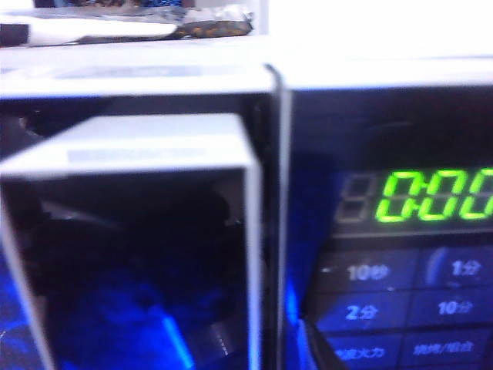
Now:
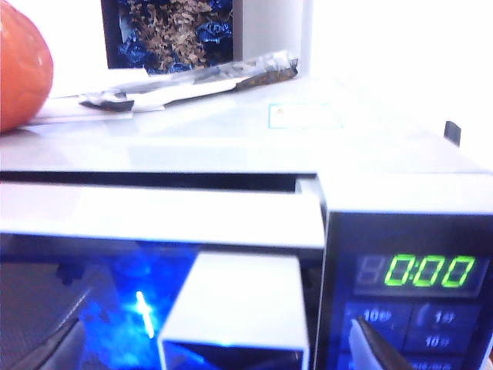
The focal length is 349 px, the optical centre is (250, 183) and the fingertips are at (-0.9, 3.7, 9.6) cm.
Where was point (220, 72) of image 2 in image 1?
[157, 14]
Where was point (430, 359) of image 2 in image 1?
[444, 337]
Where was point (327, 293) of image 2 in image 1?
[291, 238]
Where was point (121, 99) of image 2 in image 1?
[10, 21]
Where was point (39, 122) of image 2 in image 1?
out of view
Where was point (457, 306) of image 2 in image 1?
[484, 247]
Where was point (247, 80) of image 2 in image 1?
[190, 25]
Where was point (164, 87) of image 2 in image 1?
[78, 18]
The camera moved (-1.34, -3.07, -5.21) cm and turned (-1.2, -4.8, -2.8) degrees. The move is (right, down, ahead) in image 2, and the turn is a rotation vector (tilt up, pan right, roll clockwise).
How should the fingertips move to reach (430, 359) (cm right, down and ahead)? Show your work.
In image 1: (444, 337)
Lens distortion: small
With the camera's turn undone = (444, 337) rotated by (1.2, 4.8, 2.8) degrees = (474, 346)
Disparity in x = 474 − 430 = 44 px
Pixels from centre = 474 − 250 = 224 px
Depth = (focal length × move right − pixels from centre × move ahead) / disparity = (349 × (-1.34) − 224 × (-5.21)) / 44 = (-467.66 − (-1167.04)) / 44 = 699.38 / 44 = 15.9 cm
Right of the camera = (x − centre x) × depth / focal length = (430 − 250) × 15.9 / 349 = 8.2 cm
Down from the camera = (y − centre y) × depth / focal length = (359 − 183) × 15.9 / 349 = 8.0 cm
From the fingertips = (right, down, depth) − fingertips = (8.2, 8.0, 15.9) − (-0.9, 3.7, 9.6) = (9.1, 4.3, 6.3) cm
Between the fingers? no
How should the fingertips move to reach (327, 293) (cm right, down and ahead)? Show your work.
In image 1: (291, 238)
Lens distortion: small
With the camera's turn undone = (291, 238) rotated by (1.2, 4.8, 2.8) degrees = (318, 234)
Disparity in y = 234 − 293 = -59 px
Pixels from centre = 234 − 183 = 51 px
Depth = (focal length × move down − pixels from centre × move ahead) / disparity = (349 × (-3.07) − 51 × (-5.21)) / (-59) = (-1071.43 − (-265.71)) / (-59) = -805.72 / (-59) = 13.7 cm
Right of the camera = (x − centre x) × depth / focal length = (327 − 250) × 13.7 / 349 = 3.0 cm
Down from the camera = (y − centre y) × depth / focal length = (293 − 183) × 13.7 / 349 = 4.3 cm
From the fingertips = (right, down, depth) − fingertips = (3.0, 4.3, 13.7) − (-0.9, 3.7, 9.6) = (3.9, 0.6, 4.1) cm
Between the fingers? no
